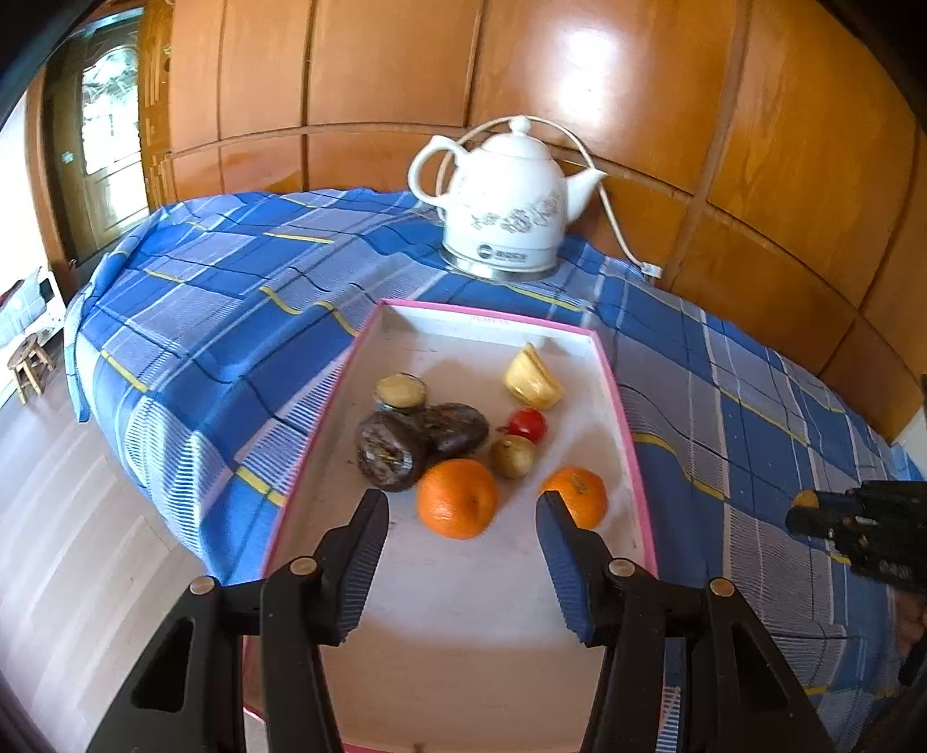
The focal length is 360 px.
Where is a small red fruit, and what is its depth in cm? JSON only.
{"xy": [529, 424], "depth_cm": 22.0}
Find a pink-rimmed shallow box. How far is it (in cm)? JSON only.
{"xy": [462, 654], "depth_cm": 14.1}
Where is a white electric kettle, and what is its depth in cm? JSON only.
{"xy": [510, 202], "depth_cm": 33.7}
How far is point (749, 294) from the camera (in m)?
0.426
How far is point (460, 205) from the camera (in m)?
0.365
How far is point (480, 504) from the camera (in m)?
0.168
